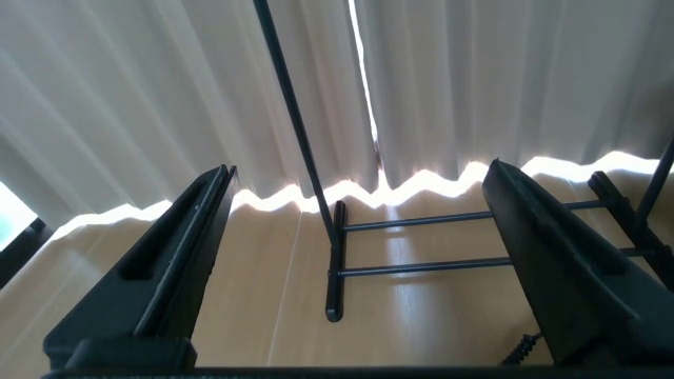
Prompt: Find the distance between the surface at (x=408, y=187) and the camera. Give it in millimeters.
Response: 1082mm

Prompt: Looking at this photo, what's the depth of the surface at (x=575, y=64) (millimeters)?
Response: 822mm

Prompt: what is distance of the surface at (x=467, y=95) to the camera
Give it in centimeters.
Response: 89.9cm

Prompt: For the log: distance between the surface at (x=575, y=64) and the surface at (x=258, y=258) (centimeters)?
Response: 96.7cm

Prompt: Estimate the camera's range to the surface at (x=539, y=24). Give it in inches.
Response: 29.7in

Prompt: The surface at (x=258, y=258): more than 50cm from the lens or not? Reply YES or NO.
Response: YES

